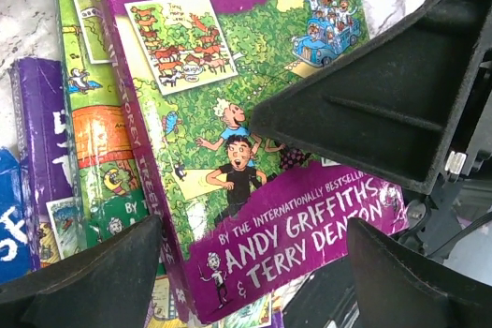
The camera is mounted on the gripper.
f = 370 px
would 14 cm of forward travel leave the gripper short of the purple book located at (36, 76)
Return a boolean. -> False
Find the left/right offset of the purple book located at (36, 76) relative to the tips of the gripper. A rough figure will do. Use a full sentence. -> For the fingers to line up with the purple book located at (36, 76), the hand should shift 10 cm to the left.
